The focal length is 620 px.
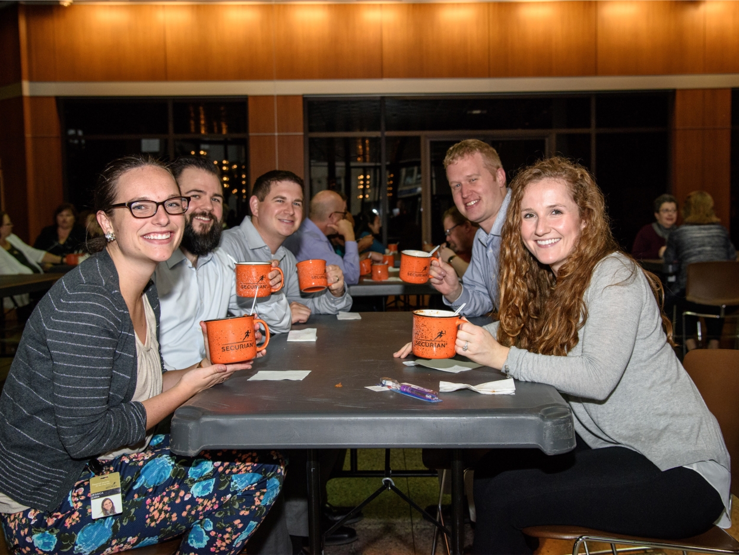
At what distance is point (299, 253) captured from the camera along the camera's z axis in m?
4.12

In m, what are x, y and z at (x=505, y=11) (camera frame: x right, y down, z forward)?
(1.83, -3.57, 8.37)

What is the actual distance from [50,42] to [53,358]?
8648 millimetres

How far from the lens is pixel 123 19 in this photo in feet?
27.4

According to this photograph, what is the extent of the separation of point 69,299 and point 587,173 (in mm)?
1355

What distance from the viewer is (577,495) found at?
1467 mm

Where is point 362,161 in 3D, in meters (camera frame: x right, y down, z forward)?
(-0.09, -1.61, 8.69)

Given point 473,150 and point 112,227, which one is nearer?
point 112,227

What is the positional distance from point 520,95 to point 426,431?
26.4 feet

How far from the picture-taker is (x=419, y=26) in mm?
8360

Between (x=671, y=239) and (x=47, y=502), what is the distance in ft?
16.8

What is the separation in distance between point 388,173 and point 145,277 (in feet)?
23.8

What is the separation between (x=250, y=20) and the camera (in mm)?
8366

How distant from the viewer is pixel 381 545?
2405mm

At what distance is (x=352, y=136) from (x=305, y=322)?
21.2ft

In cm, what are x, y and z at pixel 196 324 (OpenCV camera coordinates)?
(-61, 17, 219)

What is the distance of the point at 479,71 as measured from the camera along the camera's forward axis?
27.6 feet

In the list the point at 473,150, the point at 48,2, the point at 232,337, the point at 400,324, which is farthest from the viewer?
the point at 48,2

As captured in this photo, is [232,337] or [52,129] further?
[52,129]

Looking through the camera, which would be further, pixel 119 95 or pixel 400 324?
pixel 119 95

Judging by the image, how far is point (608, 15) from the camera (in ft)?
27.3

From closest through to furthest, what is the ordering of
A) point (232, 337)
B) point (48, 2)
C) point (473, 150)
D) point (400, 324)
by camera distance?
point (232, 337) → point (400, 324) → point (473, 150) → point (48, 2)

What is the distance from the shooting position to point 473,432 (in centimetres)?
118
